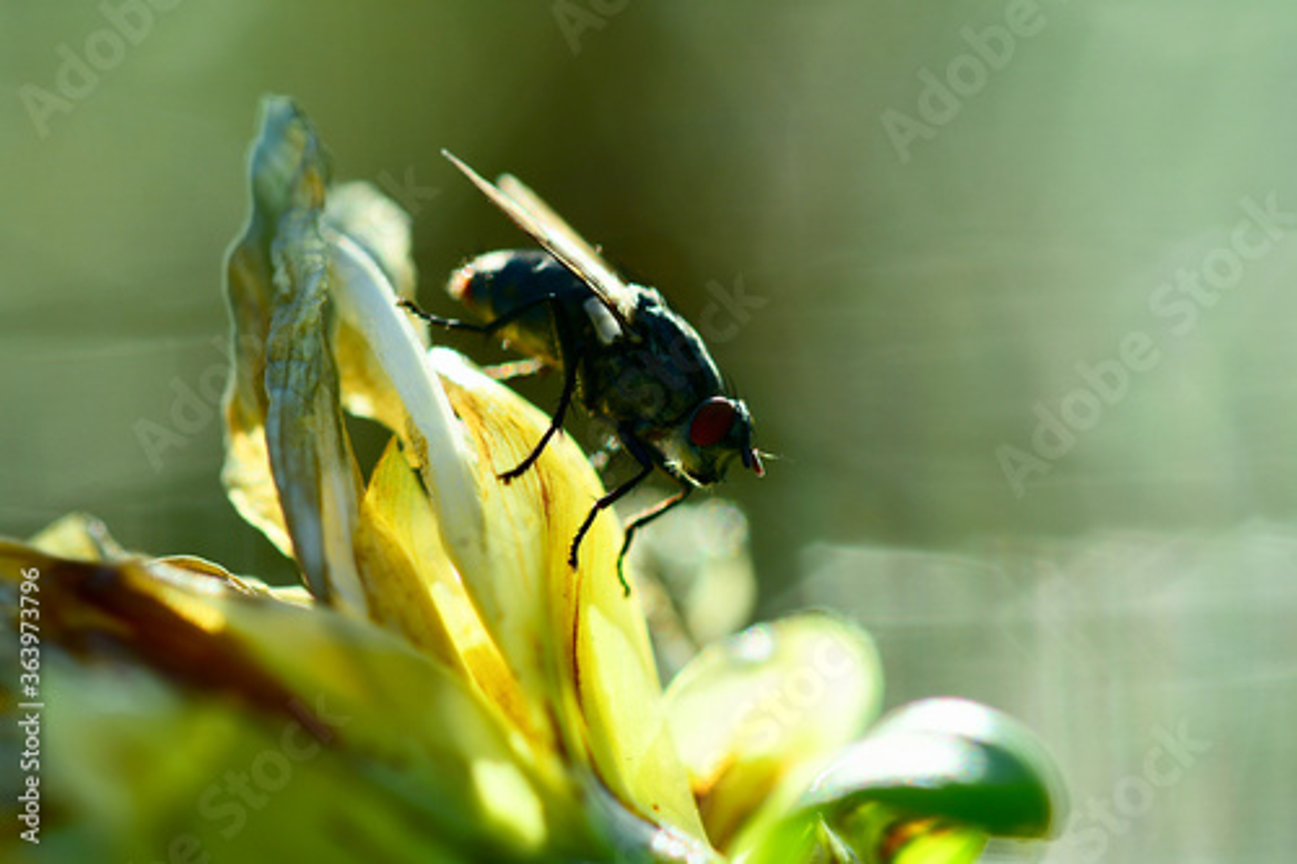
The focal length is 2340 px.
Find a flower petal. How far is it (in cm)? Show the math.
Position in the image: (289, 369)
Endpoints: (268, 99), (320, 598)
Size in the image = sqrt((320 - 268)^2 + (598 - 99)^2) = 502 px
Physical size: about 1.1 cm
Depth = focal length * physical size / size in the image = 2340 * 1.1 / 502 = 5.1 cm
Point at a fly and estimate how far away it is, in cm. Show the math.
Position in the image: (605, 354)
Endpoints: (444, 151), (714, 478)
Size in the image = sqrt((714 - 444)^2 + (478 - 151)^2) = 424 px
Physical size: about 1.2 cm
Depth = focal length * physical size / size in the image = 2340 * 1.2 / 424 = 6.6 cm
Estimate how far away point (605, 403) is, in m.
0.07
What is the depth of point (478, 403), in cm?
5.2
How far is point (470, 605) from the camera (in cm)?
5.0
